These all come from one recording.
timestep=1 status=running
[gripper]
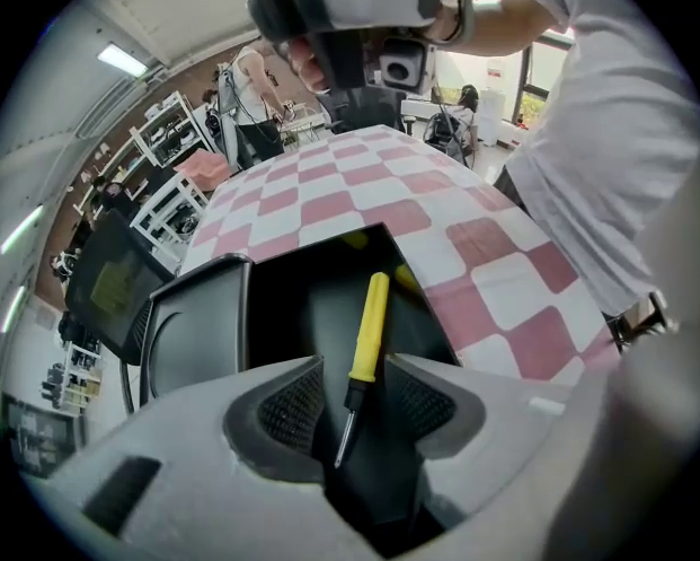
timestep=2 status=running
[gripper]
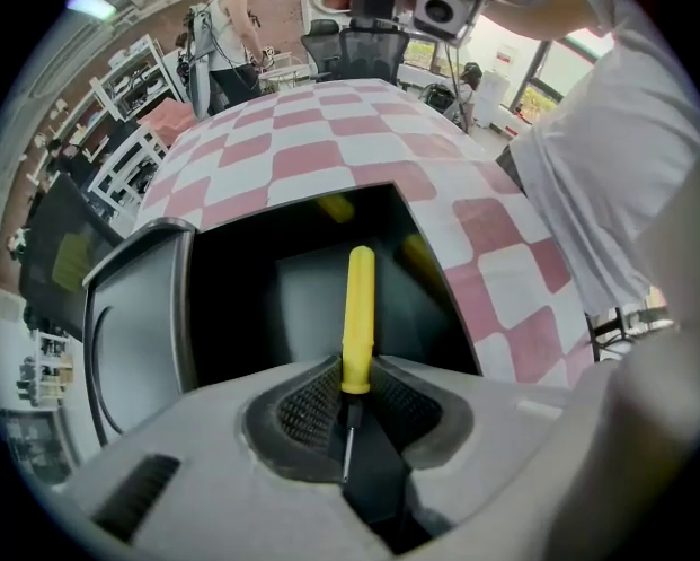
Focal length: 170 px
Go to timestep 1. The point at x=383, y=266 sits 17.5 cm from the camera.
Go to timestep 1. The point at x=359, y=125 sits 114.4 cm from the camera.
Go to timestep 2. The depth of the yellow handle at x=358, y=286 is 11.0 cm.
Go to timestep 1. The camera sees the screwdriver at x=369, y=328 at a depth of 13.8 cm.
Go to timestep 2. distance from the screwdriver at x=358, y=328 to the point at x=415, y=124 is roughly 32.7 cm
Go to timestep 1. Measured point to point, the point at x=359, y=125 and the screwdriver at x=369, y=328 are 169.1 cm apart.
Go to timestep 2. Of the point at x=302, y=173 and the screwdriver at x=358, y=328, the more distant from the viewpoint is the point at x=302, y=173.
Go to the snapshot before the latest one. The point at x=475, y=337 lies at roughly 13.4 cm from the camera.
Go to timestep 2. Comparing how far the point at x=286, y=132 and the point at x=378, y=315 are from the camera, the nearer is the point at x=378, y=315.
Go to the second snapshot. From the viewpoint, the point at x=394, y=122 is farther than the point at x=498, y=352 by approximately 9.9 cm.
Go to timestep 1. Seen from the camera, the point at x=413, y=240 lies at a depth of 19.8 cm.
